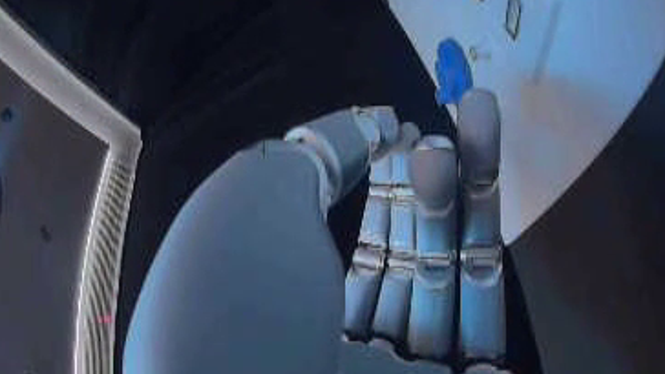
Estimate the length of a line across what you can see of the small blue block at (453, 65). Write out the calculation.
True size ~ 5.1 cm
Edges: (453, 41), (453, 103)
Apparent size = 103 - 41 = 62 px
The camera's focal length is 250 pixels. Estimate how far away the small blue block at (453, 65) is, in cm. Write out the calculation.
Distance = focal length * true size / apparent size = 250 * 5.1 / 62 = 20.6 cm
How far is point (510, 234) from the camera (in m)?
0.211
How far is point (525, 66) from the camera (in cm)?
11.3
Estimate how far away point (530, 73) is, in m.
0.110
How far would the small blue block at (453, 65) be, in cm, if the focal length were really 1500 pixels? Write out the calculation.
Distance = focal length * true size / apparent size = 1500 * 5.1 / 62 = 123.4 cm
